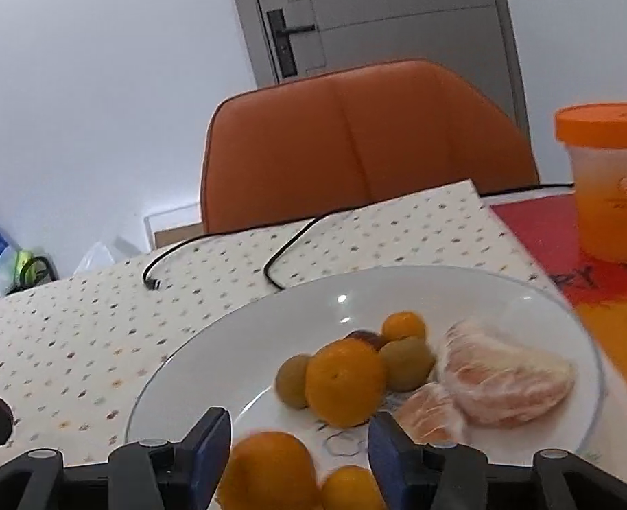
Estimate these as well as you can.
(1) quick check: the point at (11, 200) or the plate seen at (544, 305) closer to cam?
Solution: the plate seen at (544, 305)
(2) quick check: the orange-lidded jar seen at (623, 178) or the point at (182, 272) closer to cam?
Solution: the orange-lidded jar seen at (623, 178)
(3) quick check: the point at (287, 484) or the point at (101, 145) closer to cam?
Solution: the point at (287, 484)
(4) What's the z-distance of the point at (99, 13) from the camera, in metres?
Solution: roughly 1.61 metres
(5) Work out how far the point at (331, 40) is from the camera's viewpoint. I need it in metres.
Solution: roughly 1.62 metres
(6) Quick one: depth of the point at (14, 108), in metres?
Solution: roughly 1.73 metres
